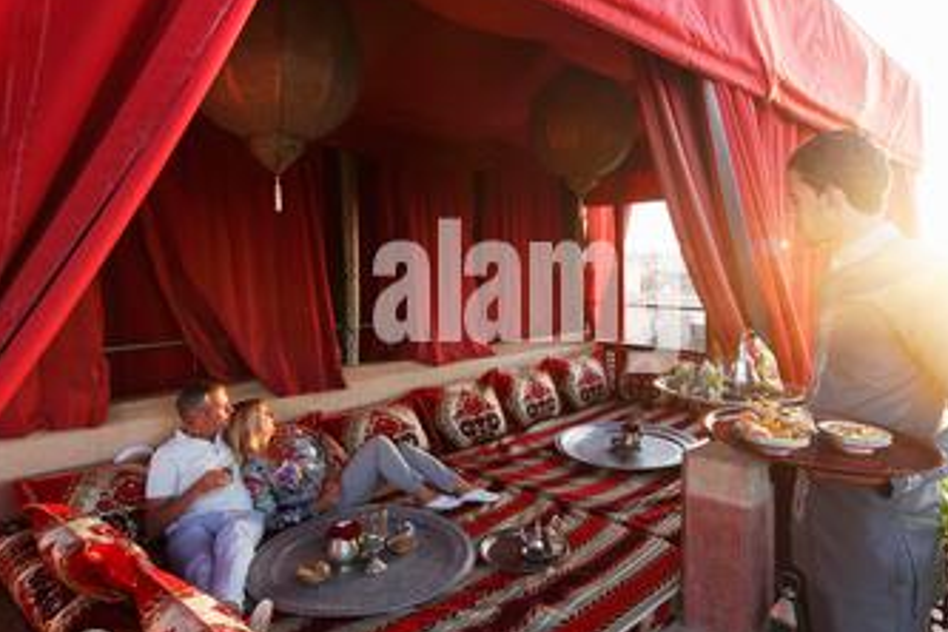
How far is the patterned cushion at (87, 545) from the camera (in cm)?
159.4
